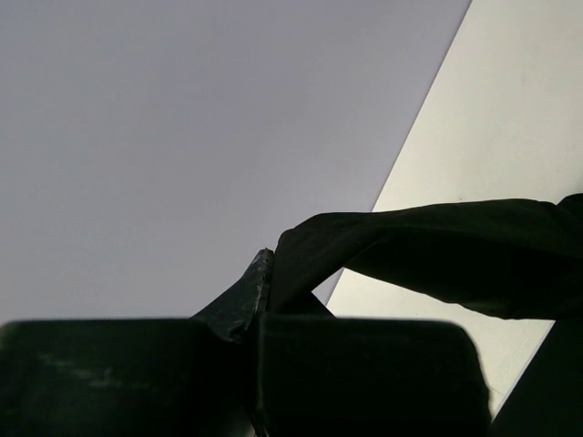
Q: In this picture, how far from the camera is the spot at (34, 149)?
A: 38.4 cm
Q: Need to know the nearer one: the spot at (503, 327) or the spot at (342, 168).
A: The spot at (503, 327)
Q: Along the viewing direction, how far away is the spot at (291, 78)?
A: 49.1 cm
